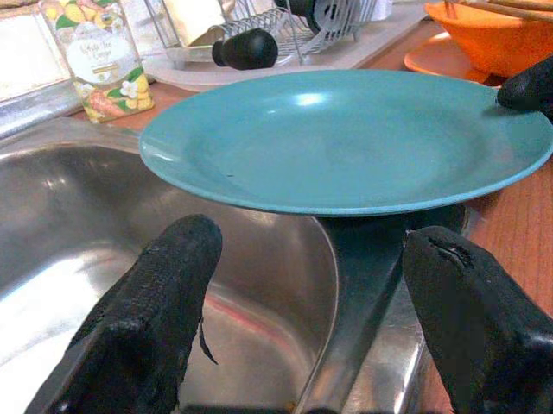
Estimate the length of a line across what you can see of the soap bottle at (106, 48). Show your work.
True span ≈ 6.9 cm
Edges: (68, 66), (131, 38)
Span in pixels = √((131 - 68)² + (66 - 38)²) = 69 px
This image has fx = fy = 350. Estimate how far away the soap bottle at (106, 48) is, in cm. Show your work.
Distance from the camera = focal length × true span / span in pixels = 350 × 6.9 / 69 = 35.0 cm
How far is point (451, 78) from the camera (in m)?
0.258
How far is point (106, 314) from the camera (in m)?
0.060
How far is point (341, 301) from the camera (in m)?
0.148
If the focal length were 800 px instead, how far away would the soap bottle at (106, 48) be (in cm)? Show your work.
Distance from the camera = focal length × true span / span in pixels = 800 × 6.9 / 69 = 80.0 cm
